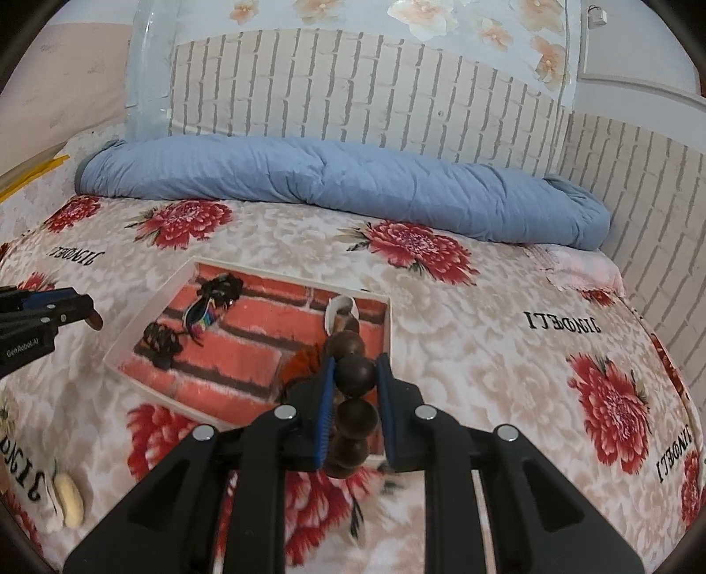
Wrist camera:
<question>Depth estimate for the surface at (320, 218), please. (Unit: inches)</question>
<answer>25.8 inches</answer>
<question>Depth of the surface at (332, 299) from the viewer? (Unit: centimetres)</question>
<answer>38.2 centimetres</answer>
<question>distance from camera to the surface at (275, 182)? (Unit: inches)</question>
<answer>25.9 inches</answer>
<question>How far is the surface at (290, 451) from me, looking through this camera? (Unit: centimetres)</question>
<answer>6.1 centimetres</answer>
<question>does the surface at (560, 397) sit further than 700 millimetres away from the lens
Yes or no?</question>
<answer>No</answer>
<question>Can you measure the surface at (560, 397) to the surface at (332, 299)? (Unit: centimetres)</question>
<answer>38.9 centimetres</answer>
